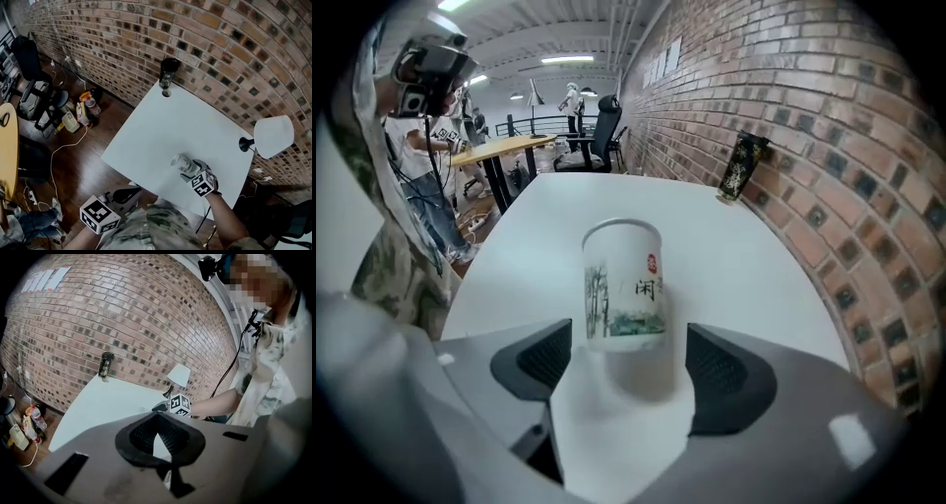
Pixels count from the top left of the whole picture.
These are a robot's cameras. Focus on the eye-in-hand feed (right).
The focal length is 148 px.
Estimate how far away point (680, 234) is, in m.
0.23
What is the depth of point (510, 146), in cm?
71.7
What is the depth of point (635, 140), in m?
1.86
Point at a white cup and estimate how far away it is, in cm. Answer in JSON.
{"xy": [622, 285], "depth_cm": 7.1}
